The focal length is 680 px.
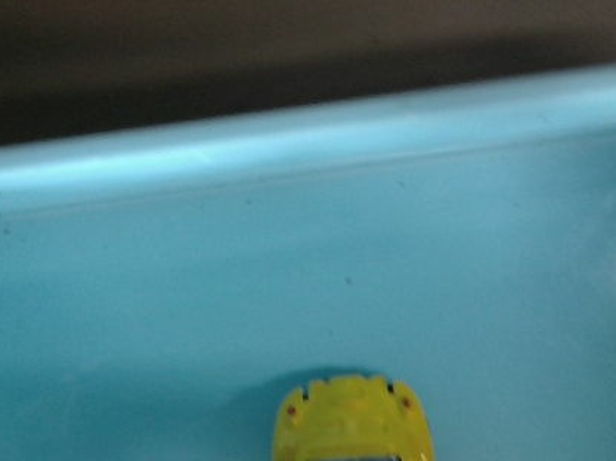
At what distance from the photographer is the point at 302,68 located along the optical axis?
205 mm

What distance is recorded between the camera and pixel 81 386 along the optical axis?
8.42 inches

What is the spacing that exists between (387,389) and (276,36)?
110mm

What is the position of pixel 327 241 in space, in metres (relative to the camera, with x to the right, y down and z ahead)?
(0.006, 0.003, 0.209)

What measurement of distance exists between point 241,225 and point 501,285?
0.269ft

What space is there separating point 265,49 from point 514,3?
74mm

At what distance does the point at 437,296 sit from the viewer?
209mm

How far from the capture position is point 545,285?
208 millimetres

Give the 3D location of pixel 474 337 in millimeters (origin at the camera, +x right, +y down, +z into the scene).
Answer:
(52, 33, 210)

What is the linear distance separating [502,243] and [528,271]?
1.2 cm

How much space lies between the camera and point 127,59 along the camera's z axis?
0.206m

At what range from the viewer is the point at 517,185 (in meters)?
0.206

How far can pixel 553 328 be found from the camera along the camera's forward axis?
0.209 meters

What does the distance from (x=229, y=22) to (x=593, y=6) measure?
0.350ft

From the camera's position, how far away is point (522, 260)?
0.208m

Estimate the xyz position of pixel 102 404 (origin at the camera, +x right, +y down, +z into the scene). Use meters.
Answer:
(-0.065, 0.055, 0.214)

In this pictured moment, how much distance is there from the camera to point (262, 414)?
0.214m

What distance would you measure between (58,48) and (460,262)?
13.6cm
